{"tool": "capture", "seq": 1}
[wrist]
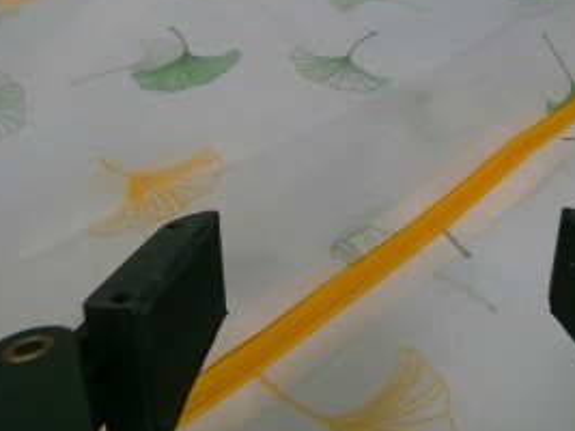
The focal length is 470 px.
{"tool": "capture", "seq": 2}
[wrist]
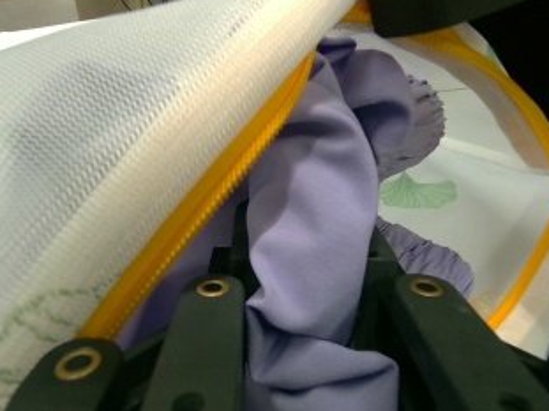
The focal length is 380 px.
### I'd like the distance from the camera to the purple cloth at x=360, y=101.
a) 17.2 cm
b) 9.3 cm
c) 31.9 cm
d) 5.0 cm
b

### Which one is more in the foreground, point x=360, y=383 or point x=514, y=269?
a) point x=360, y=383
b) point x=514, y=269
a

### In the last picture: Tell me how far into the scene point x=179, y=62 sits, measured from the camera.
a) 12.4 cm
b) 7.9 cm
b

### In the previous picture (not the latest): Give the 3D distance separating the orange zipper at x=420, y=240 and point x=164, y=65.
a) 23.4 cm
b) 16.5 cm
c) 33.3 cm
b

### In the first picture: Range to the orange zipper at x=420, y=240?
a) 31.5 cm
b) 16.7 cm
b

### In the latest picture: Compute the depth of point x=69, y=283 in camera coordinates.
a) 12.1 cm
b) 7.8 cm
b

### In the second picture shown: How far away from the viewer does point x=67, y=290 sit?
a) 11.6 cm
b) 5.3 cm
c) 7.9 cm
c

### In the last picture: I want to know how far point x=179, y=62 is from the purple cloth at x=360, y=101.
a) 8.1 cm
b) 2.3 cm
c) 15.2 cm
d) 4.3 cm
d

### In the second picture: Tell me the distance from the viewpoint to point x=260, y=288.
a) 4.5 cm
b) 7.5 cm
b

